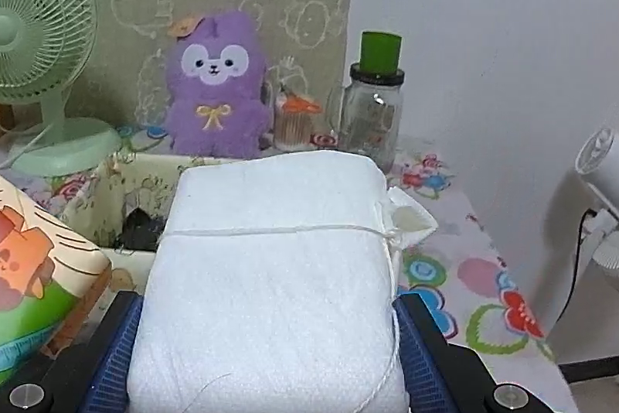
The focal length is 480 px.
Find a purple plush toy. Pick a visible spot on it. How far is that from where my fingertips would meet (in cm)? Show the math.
Where the fingertips would meet: pixel (272, 311), depth: about 12.9 cm
Purple plush toy: pixel (214, 74), depth: about 61.9 cm
Forward = object depth - fingertip depth = 61.9 - 12.9 = 49.0 cm
Right of the fingertips: about -7.3 cm
Down from the fingertips: about -17.6 cm
Total distance = sqrt(forward^2 + right^2 + down^2) = sqrt(49.0^2 + (-7.3)^2 + (-17.6)^2) = 52.6 cm
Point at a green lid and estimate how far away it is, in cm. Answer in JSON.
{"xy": [381, 49], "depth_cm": 56.9}
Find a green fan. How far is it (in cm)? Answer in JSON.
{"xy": [16, 1], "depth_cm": 45.2}
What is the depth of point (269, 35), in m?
0.693
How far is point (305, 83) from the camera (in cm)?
72.7
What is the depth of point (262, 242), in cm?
12.6
